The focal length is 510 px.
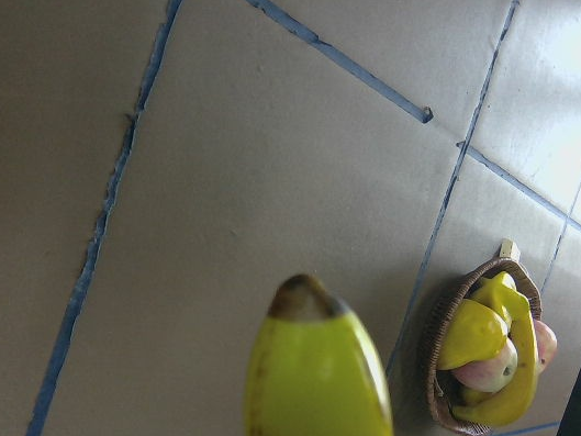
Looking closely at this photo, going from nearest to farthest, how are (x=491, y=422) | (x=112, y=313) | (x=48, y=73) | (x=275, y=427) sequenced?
1. (x=275, y=427)
2. (x=48, y=73)
3. (x=112, y=313)
4. (x=491, y=422)

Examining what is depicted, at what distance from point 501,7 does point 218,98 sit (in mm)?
394

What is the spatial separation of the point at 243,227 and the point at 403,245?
0.228m

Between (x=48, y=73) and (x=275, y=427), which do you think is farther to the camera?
(x=48, y=73)

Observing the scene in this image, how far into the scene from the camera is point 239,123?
37.6cm

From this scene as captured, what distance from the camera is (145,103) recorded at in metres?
0.322

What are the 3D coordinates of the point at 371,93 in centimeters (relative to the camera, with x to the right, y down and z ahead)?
(7.4, -11.3, 46.8)

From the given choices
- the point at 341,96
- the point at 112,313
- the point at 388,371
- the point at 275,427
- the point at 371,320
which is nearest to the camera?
the point at 275,427

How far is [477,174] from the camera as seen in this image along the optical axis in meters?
0.636

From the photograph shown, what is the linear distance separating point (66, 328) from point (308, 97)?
0.249 metres

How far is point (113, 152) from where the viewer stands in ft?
1.035

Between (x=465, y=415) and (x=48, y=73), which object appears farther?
(x=465, y=415)

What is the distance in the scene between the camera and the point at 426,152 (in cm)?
54.9

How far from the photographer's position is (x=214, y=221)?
0.381 metres

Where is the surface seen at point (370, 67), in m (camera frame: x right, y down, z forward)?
(0.071, -0.134, 0.458)

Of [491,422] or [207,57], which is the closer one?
[207,57]

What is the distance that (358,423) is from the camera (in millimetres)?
124

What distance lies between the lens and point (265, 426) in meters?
0.124

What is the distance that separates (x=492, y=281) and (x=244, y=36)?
44.2cm

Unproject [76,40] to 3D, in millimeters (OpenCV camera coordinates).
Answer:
(-121, -101, 285)

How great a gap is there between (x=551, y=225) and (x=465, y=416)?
35.9 centimetres

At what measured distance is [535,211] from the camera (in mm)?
784

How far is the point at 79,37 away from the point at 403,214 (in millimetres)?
369
